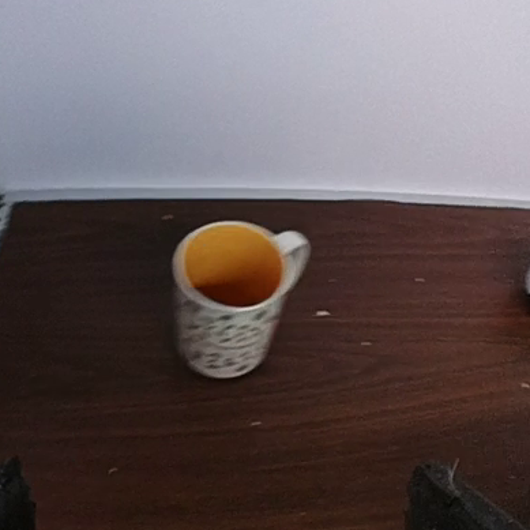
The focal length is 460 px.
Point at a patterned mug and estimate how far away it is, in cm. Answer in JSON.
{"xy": [235, 270], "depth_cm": 39.0}
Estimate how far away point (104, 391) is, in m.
0.396
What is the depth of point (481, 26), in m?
0.436
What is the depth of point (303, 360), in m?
0.431
